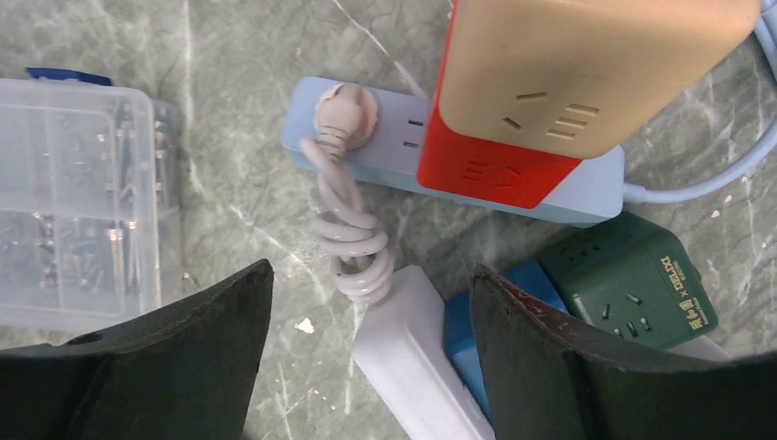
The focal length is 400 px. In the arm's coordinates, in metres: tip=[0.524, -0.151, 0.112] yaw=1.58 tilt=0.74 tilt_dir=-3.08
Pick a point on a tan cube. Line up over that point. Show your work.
Tan cube: at (586, 64)
Where the gripper would land: (377, 250)
Offset right in the image: about 0.053 m
Offset up in the image: about 0.062 m
Image right, in the arm's axes = (cos(yaw), sin(yaw)) = (cos(1.58), sin(1.58)) = (-0.009, 1.000)
Image up, in the arm's axes = (-sin(yaw), cos(yaw)) = (-1.000, -0.009)
Move = offset right * image right + offset up * image up = 0.053 * (-0.009, 1.000) + 0.062 * (-1.000, -0.009) = (-0.062, 0.052) m
New position = tip + move = (0.524, -0.151) + (-0.062, 0.052) = (0.462, -0.099) m
Distance to move = sqrt((-0.062)^2 + 0.052^2) = 0.081 m
Lined up before the move (within 0.02 m)? 0.081 >= 0.02, so no
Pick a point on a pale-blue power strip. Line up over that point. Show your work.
Pale-blue power strip: at (399, 137)
Where the gripper would land: (377, 250)
Offset right in the image: about 0.009 m
Offset up in the image: about 0.053 m
Image right, in the arm's axes = (cos(yaw), sin(yaw)) = (cos(1.58), sin(1.58)) = (-0.009, 1.000)
Image up, in the arm's axes = (-sin(yaw), cos(yaw)) = (-1.000, -0.009)
Move = offset right * image right + offset up * image up = 0.009 * (-0.009, 1.000) + 0.053 * (-1.000, -0.009) = (-0.053, 0.009) m
New position = tip + move = (0.524, -0.151) + (-0.053, 0.009) = (0.471, -0.142) m
Distance to move = sqrt((-0.053)^2 + 0.009^2) = 0.054 m
Lined up before the move (within 0.02 m)? 0.054 >= 0.02, so no
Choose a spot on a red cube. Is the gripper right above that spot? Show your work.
Red cube: at (486, 170)
Where the gripper would land: (377, 250)
Offset right in the image: about 0.044 m
Offset up in the image: about 0.038 m
Image right, in the arm's axes = (cos(yaw), sin(yaw)) = (cos(1.58), sin(1.58)) = (-0.009, 1.000)
Image up, in the arm's axes = (-sin(yaw), cos(yaw)) = (-1.000, -0.009)
Move = offset right * image right + offset up * image up = 0.044 * (-0.009, 1.000) + 0.038 * (-1.000, -0.009) = (-0.038, 0.044) m
New position = tip + move = (0.524, -0.151) + (-0.038, 0.044) = (0.486, -0.107) m
Distance to move = sqrt((-0.038)^2 + 0.044^2) = 0.058 m
Lined up (within 0.02 m)? 0.058 >= 0.02, so no
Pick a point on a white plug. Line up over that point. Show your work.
White plug: at (345, 108)
Where the gripper would land: (377, 250)
Offset right in the image: about -0.014 m
Offset up in the image: about 0.063 m
Image right, in the arm's axes = (cos(yaw), sin(yaw)) = (cos(1.58), sin(1.58)) = (-0.009, 1.000)
Image up, in the arm's axes = (-sin(yaw), cos(yaw)) = (-1.000, -0.009)
Move = offset right * image right + offset up * image up = -0.014 * (-0.009, 1.000) + 0.063 * (-1.000, -0.009) = (-0.063, -0.015) m
New position = tip + move = (0.524, -0.151) + (-0.063, -0.015) = (0.461, -0.166) m
Distance to move = sqrt((-0.063)^2 + (-0.015)^2) = 0.065 m
Lined up before the move (within 0.02 m)? 0.065 >= 0.02, so no
